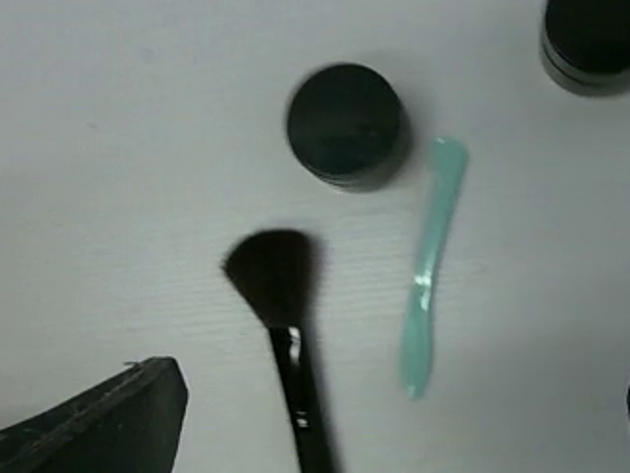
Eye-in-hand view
> What is the depth gap between the gripper fingertips and the brush at 269,269, along the approach direction only?
A. 5.1 cm
B. 7.8 cm
C. 12.0 cm
C.
> Does the brush at 269,269 lie left or right of the jaws?
A. left
B. right
A.
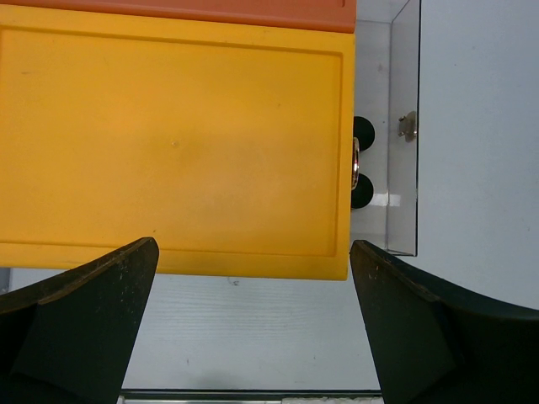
> What is the depth gap between the gripper fingertips and the orange box at 333,16, along the approach direction only?
A. 42.3 cm
B. 15.2 cm
C. 70.5 cm
D. 25.4 cm
B.
> Does the orange box at 333,16 lie left or right of the jaws?
A. right
B. left
A.
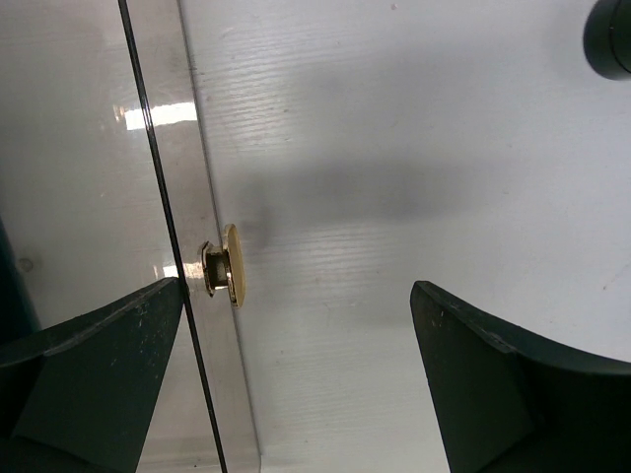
> What is the depth gap between the gripper fingertips and the brass knob, along the approach direction only?
A. 2.0 cm
B. 4.3 cm
C. 18.6 cm
D. 8.9 cm
A.
> Does the brass knob lie left or right of the jaws?
A. right
B. left
B.
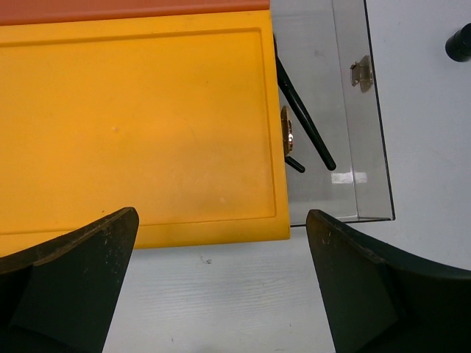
> What is the depth gap between the gripper fingertips and the yellow lid, along the approach direction only?
A. 11.5 cm
B. 7.9 cm
B.
> Does the yellow lid lie left or right of the jaws?
A. left
B. right
A.
